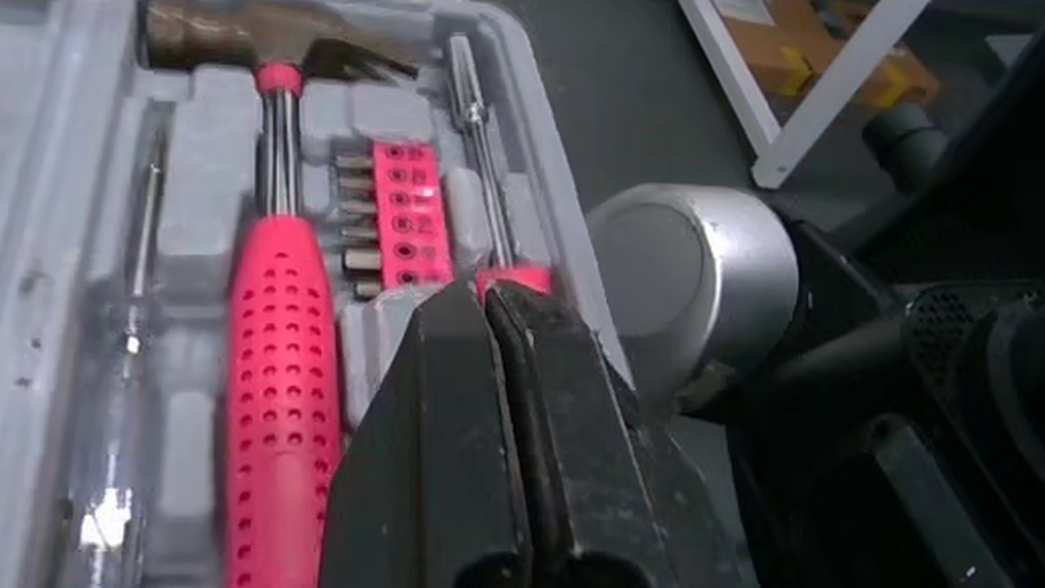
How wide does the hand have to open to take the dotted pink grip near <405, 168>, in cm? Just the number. 1.6
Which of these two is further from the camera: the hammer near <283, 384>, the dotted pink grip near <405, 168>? dotted pink grip
